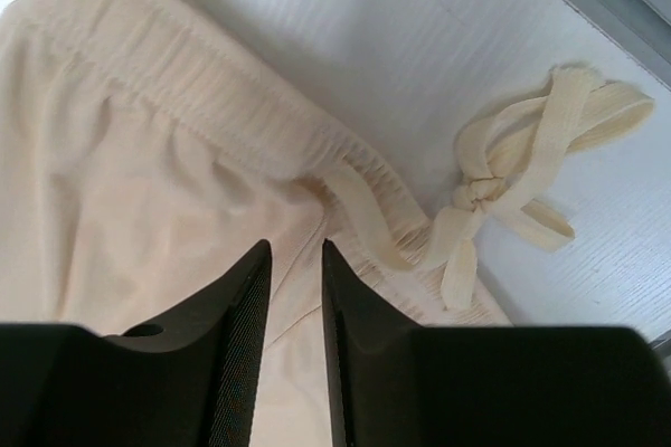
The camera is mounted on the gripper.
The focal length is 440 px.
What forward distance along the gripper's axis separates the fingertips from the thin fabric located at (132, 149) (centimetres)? 3.5 centimetres
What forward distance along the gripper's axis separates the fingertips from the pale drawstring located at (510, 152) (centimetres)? 4.6 centimetres
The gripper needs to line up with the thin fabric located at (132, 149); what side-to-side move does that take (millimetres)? 61 millimetres left
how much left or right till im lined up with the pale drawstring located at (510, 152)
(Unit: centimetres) 8.6 centimetres right
